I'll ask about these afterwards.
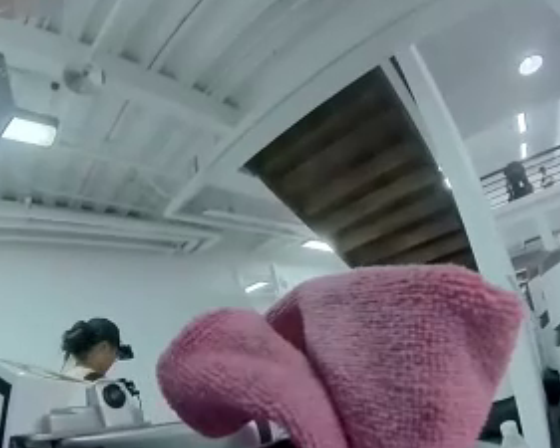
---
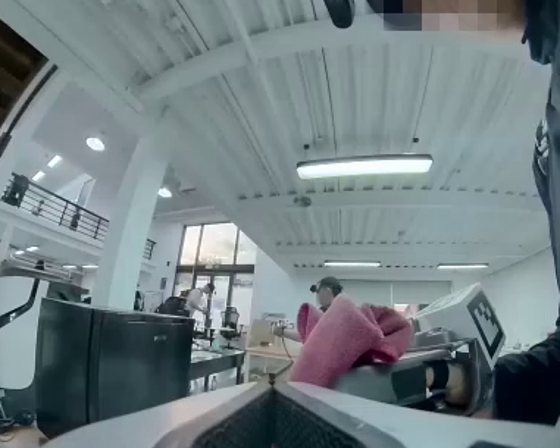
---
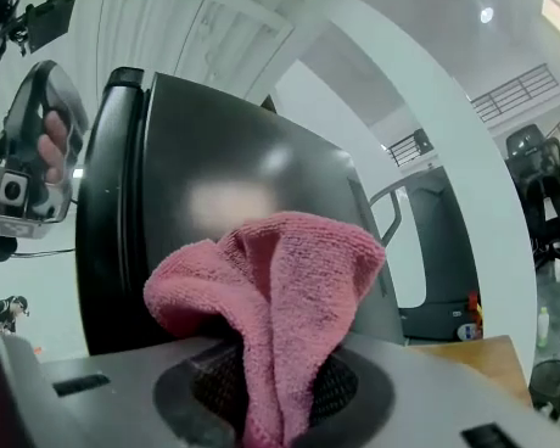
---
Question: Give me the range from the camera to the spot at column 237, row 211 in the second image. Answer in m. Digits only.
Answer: 3.22

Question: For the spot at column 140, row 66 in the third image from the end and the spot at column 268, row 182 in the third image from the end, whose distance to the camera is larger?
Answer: spot at column 268, row 182 in the third image from the end

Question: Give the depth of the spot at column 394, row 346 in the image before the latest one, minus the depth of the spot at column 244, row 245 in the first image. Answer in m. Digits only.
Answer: -3.81

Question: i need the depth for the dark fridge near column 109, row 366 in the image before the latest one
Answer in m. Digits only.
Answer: 0.39

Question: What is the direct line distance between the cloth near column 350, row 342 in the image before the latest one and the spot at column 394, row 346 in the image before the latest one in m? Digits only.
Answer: 0.03

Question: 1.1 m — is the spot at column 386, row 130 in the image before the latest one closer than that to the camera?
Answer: No

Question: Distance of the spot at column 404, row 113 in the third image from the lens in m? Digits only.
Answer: 4.88

